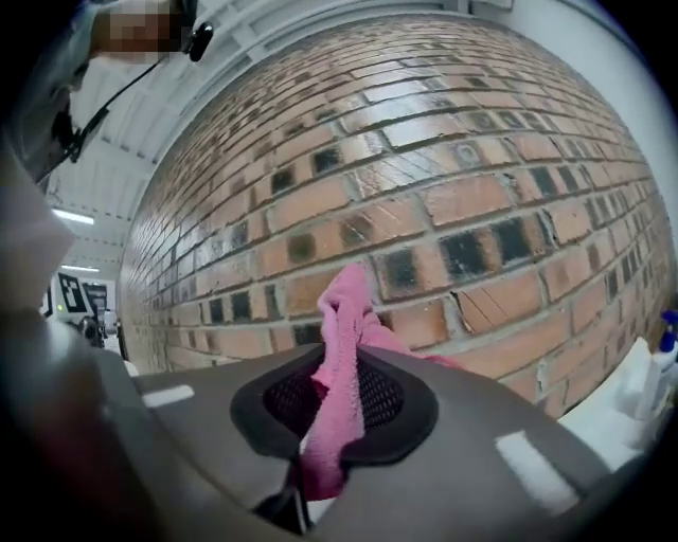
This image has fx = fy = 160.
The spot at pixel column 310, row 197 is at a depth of 206 millimeters.
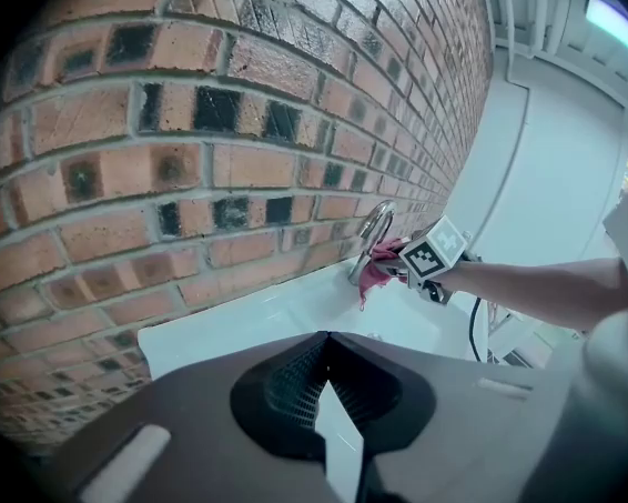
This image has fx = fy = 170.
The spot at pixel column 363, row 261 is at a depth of 426 millimeters.
